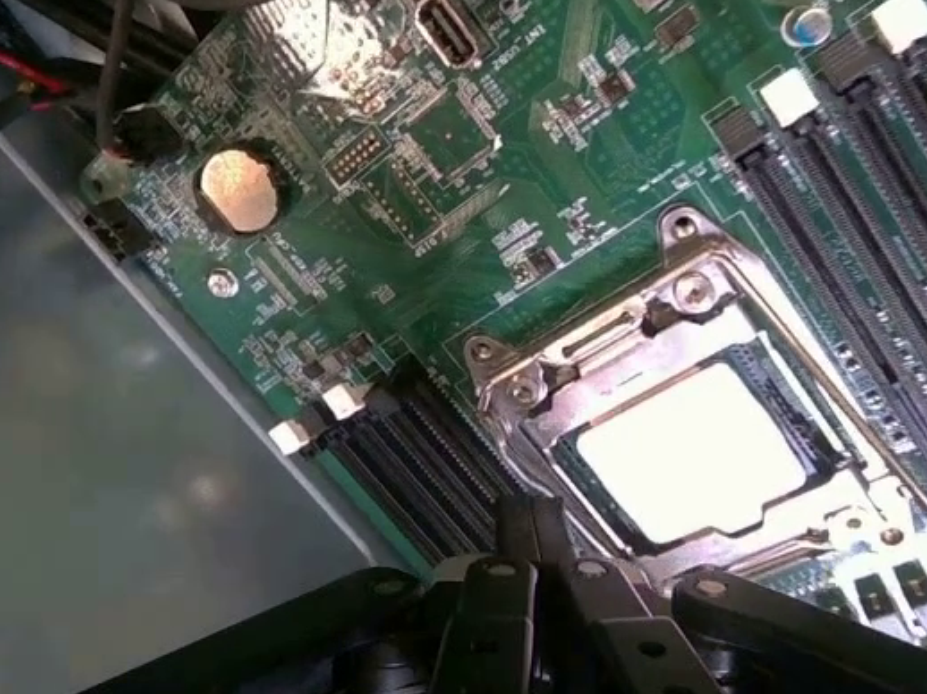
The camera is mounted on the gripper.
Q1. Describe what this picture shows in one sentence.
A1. A robot gripper is positioned over a green computer motherboard with a processor in a metal socket frame, black memory slots on both sides and a round coin battery.

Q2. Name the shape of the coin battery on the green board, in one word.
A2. Round

Q3. What width must the gripper clear to close on the coin battery @ [240, 192]?
A3. about 2.1 centimetres

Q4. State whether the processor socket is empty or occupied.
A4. Occupied

